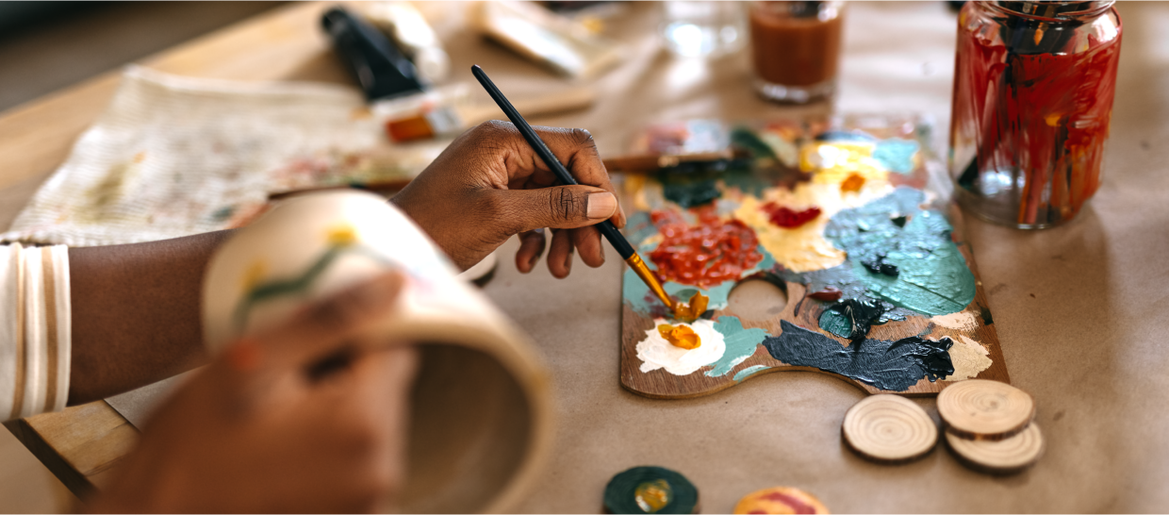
1. ok so the wood slice coaster seen at 999,451 and the wooden palette, which one is further away from the camera in this shot
Probably the wooden palette.
2. Tell me how far it is between the wood slice coaster seen at 999,451 and the spot at pixel 430,373. Round it.
It's about 0.27m.
3. Need the farther of the paintbrush seen at 569,179 and the spot at pixel 430,373 from the camera.
The paintbrush seen at 569,179, I'd say.
4. Give the depth of the spot at pixel 554,151 relative to the camera. Round it.
About 0.63m.
5. Please report the distance between the lens and the spot at pixel 856,290. Round it.
It's 0.62m away.
6. So how far away from us is the spot at pixel 666,394 in this picture? Round it.
The depth is 0.56m.
7. what's the real distance the wooden palette seen at 797,282 to the paintbrush seen at 569,179
Round it.
0.15m
